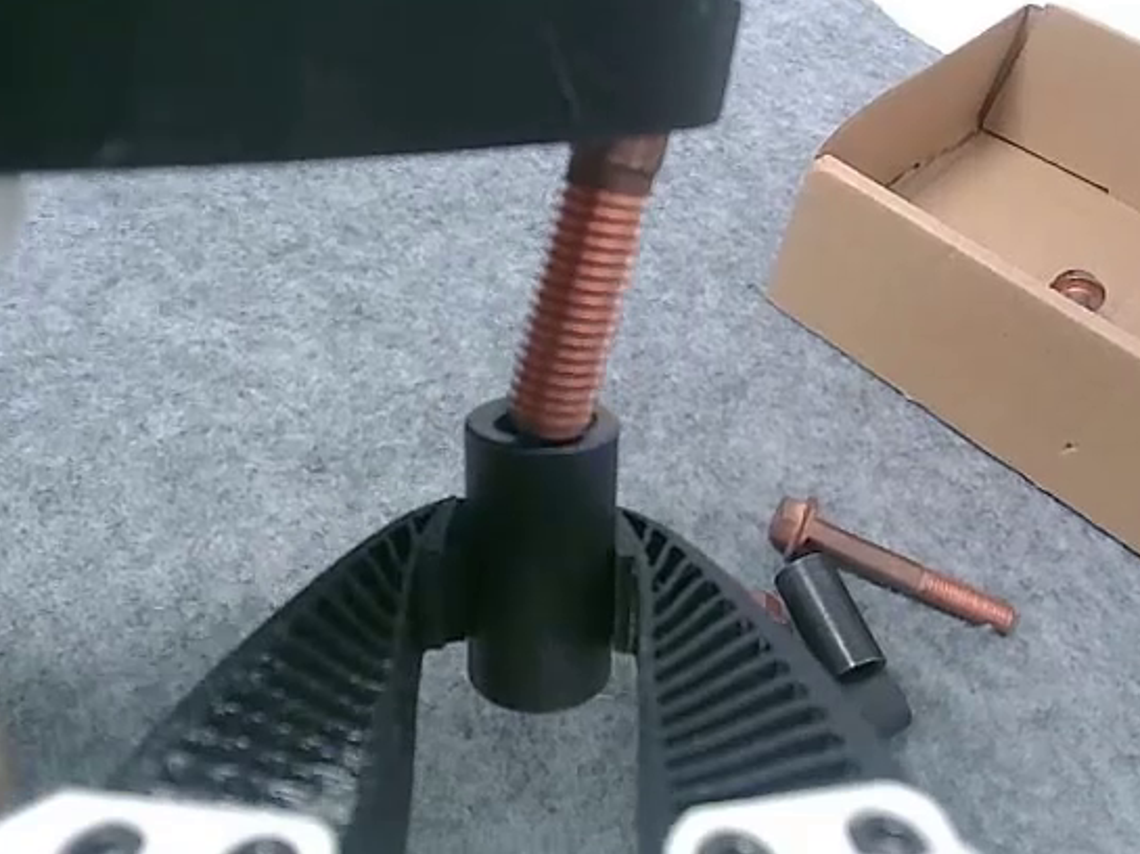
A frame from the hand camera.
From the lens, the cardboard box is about 308 mm away.
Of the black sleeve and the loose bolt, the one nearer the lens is the black sleeve.
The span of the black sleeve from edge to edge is 22 mm.
